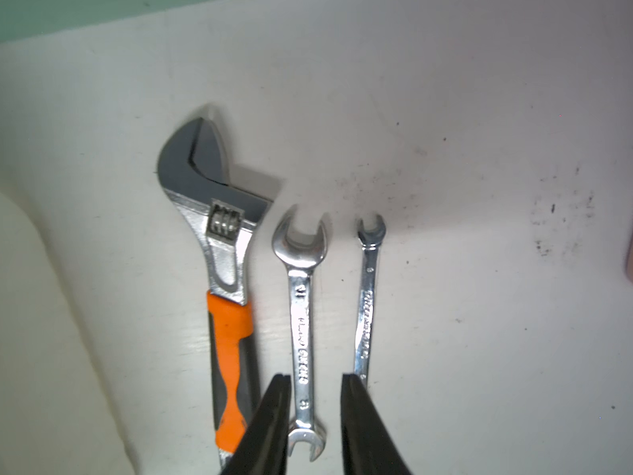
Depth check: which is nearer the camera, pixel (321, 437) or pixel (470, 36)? Pixel (470, 36)
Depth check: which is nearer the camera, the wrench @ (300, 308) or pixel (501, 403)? The wrench @ (300, 308)
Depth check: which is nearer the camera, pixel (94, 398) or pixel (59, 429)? Pixel (59, 429)
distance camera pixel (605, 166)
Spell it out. One hundred forty-six millimetres
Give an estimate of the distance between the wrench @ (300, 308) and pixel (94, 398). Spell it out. One hundred twenty-six millimetres
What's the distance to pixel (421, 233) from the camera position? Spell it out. One hundred forty-nine millimetres
